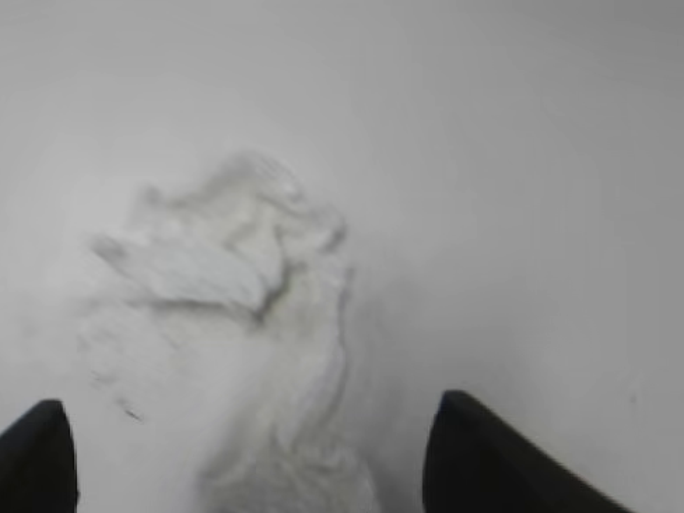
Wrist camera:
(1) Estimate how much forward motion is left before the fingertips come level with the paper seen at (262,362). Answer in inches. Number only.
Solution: 4.3
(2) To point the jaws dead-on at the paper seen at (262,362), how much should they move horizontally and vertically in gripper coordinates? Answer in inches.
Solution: right 0.2; down 1.7
